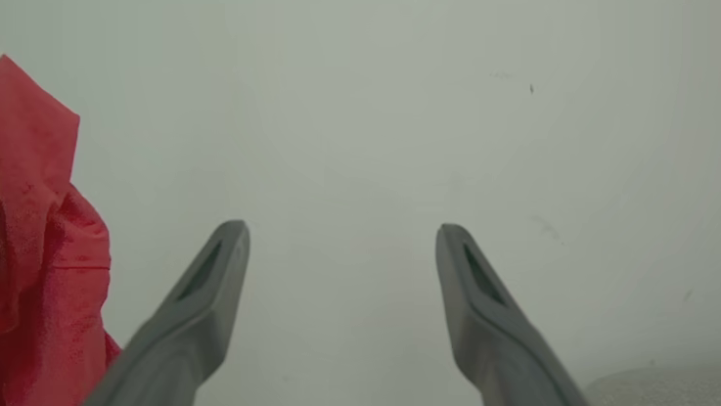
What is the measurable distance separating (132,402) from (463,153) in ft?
1.756

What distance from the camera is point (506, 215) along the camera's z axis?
58.1cm

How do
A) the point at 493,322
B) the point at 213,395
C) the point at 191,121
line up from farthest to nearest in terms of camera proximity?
the point at 213,395 → the point at 191,121 → the point at 493,322

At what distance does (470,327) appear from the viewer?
0.085 meters

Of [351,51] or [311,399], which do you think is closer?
[351,51]

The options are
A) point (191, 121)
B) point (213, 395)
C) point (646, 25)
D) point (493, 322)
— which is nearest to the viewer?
point (493, 322)

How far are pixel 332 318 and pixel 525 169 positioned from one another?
12.79 inches

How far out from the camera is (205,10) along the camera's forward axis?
0.583 meters

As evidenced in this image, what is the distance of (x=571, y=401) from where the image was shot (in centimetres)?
6.7

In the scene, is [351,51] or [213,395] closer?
[351,51]

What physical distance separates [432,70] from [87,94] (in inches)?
18.50

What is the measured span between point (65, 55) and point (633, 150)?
73.0 centimetres

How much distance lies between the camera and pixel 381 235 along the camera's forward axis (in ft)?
2.027

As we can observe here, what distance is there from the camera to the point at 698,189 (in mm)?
532

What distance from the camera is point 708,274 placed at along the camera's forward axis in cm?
55.4

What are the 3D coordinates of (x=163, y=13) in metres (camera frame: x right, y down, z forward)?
(-0.251, -0.241, 0.594)

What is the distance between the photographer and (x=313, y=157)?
1.990 ft

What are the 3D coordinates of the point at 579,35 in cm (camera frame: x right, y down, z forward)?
(23.4, -18.0, 51.5)

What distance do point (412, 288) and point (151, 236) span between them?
1.255ft

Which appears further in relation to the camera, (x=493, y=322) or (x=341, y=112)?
(x=341, y=112)

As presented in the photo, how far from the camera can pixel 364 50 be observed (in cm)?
56.1

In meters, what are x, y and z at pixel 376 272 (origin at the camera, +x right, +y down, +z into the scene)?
(0.018, 0.093, 0.633)

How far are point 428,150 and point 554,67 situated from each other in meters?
0.165
